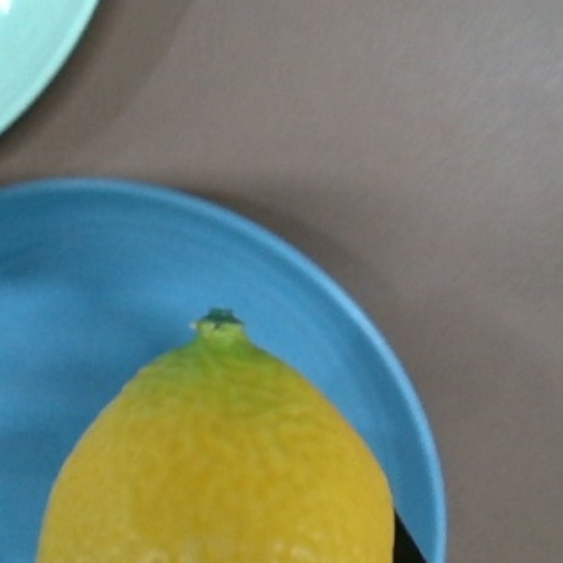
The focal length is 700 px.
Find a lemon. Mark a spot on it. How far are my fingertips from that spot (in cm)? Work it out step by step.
Where the fingertips would meet: at (243, 522), depth ≈ 16.4 cm
Lemon: at (216, 544), depth ≈ 9.4 cm
Forward = object depth - fingertip depth = 9.4 - 16.4 = -7.0 cm
Right of the fingertips ≈ 0.1 cm
Down from the fingertips ≈ -2.3 cm
Distance = sqrt(forward^2 + right^2 + down^2) = sqrt((-7.0)^2 + 0.1^2 + (-2.3)^2) = 7.4 cm
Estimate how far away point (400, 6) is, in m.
0.190
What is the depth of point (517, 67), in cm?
18.9
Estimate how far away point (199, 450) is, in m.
0.102
